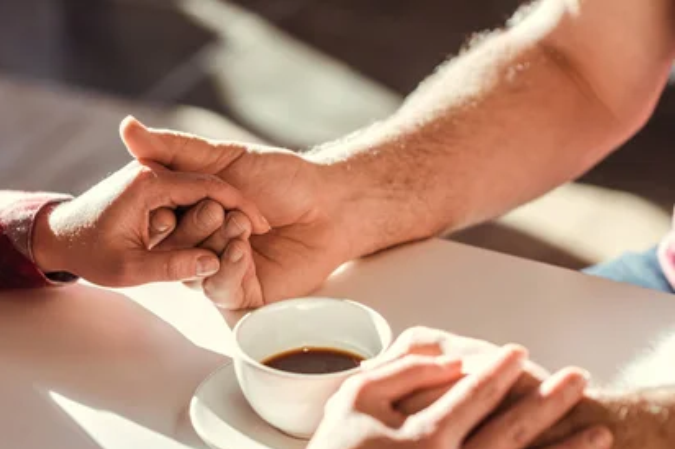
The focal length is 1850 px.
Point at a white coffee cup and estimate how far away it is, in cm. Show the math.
Location: (292, 335)
Endpoints: (246, 399), (367, 307)
Apparent size = √((367 − 246)² + (399 − 307)²) = 152 px
True size ≈ 9.0 cm
Distance from the camera = focal length × true size ÷ apparent size = 1850 × 9.0 ÷ 152 = 109.5 cm
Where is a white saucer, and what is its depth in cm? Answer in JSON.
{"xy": [238, 423], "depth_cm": 107.4}
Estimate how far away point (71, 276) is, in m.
1.23
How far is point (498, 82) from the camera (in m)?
1.38
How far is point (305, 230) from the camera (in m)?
1.25
